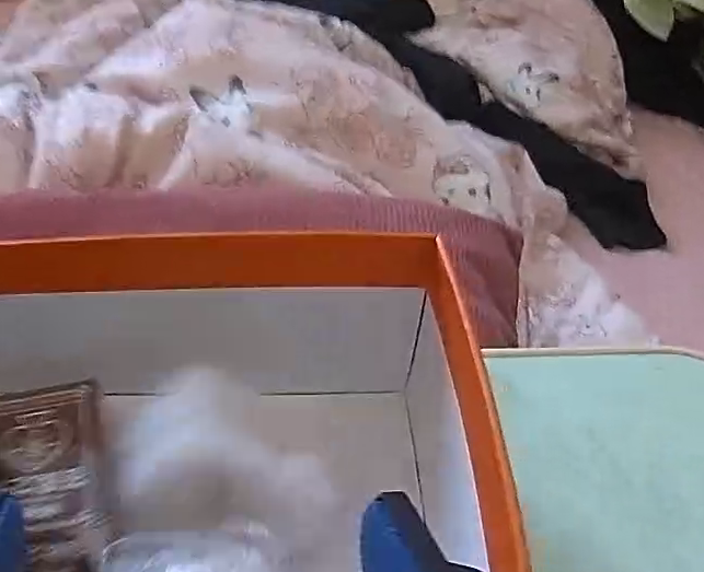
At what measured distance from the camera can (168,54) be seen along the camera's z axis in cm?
51.6

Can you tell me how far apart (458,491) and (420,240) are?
0.220ft

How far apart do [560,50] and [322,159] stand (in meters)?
0.441

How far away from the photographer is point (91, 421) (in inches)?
7.27

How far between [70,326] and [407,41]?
2.269ft

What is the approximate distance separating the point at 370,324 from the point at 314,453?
4.3cm

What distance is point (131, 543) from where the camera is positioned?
0.163 m

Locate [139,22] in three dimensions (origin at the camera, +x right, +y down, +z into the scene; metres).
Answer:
(-0.236, -0.318, 0.728)

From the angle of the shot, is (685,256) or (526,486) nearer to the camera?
(526,486)

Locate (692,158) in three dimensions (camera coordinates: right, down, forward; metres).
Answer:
(0.447, -0.166, 0.782)

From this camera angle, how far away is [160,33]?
1.758 feet

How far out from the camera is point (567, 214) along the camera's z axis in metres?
0.634

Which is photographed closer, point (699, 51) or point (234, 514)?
point (234, 514)

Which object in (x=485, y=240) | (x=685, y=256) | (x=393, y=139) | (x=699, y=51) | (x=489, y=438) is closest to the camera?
(x=489, y=438)

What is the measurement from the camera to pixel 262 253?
0.181m

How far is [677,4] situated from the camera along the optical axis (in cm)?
77.7

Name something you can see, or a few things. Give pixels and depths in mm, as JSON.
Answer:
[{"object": "pale green tabletop", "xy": [684, 478], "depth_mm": 209}]

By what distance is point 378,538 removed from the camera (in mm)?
102
